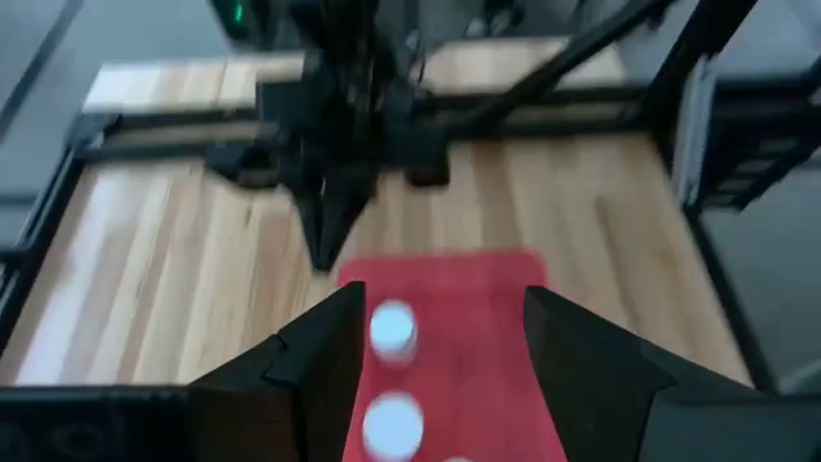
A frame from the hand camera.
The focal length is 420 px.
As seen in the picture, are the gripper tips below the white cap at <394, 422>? No.
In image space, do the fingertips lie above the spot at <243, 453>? Yes.
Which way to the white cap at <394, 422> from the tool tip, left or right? Left, as far as I can tell.
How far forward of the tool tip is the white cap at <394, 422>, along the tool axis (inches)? Something like 5.8 in.
